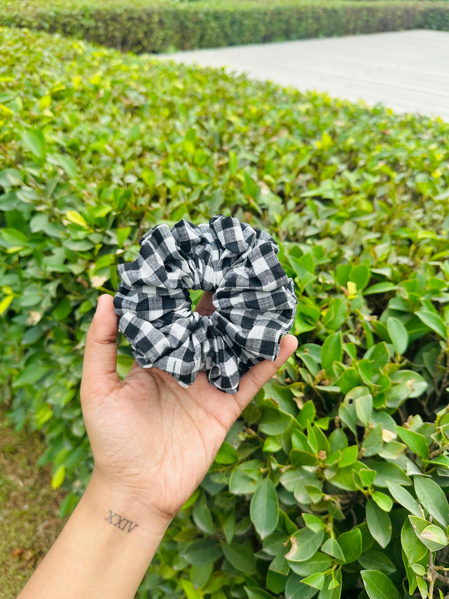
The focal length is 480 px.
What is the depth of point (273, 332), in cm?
26.9
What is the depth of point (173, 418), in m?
0.30
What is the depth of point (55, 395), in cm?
38.7
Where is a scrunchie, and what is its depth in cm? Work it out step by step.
Location: (234, 301)
Endpoints: (115, 310), (293, 290)
Size in the image = √((293 - 115)² + (310 - 290)²) = 179 px
Physical size ≈ 10.5 cm
Depth = focal length · physical size / size in the image = 480 · 10.5 / 179 = 28.2 cm
